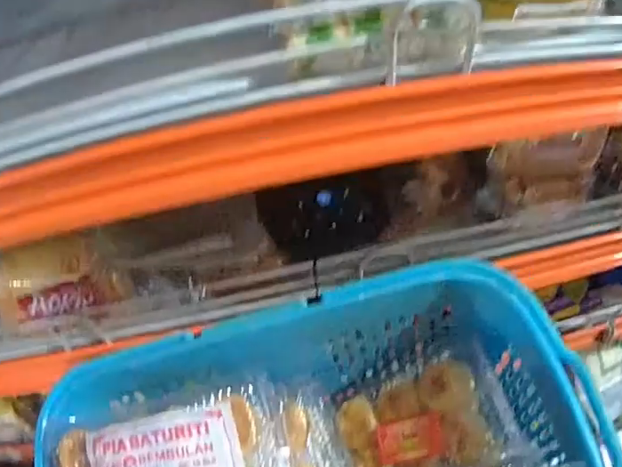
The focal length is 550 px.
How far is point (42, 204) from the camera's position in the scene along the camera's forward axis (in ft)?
0.787

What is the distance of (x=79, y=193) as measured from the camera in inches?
9.49

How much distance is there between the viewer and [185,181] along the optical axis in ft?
0.816

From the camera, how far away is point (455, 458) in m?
0.394

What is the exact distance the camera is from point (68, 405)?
36.9 centimetres

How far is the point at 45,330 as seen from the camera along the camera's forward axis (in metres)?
0.376

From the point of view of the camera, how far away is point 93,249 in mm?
340

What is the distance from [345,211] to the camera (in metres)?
0.381

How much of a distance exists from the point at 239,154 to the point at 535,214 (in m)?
0.246

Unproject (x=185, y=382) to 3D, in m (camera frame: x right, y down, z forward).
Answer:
(-0.099, 0.115, 0.408)

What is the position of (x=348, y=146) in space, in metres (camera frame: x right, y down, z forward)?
(0.017, -0.041, 0.254)

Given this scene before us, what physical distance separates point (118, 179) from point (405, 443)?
0.310 m

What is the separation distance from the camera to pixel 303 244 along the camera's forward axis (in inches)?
14.85

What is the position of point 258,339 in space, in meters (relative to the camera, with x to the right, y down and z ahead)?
(-0.038, 0.077, 0.393)
